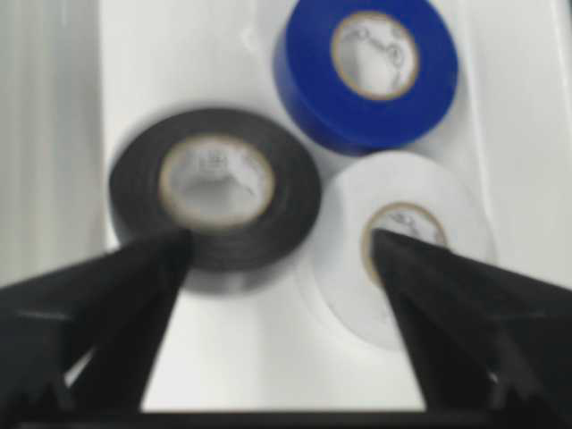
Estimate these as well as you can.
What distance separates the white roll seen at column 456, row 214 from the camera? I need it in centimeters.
23.0 cm or so.
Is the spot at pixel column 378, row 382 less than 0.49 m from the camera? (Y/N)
Y
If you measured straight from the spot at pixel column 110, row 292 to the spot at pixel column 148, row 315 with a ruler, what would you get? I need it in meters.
Looks like 0.030 m.
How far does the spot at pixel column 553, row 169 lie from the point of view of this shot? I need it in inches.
The spot at pixel column 553, row 169 sits about 10.3 in away.
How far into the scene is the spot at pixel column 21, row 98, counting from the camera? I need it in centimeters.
Approximately 21.3 cm.
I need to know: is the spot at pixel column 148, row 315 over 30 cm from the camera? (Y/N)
N
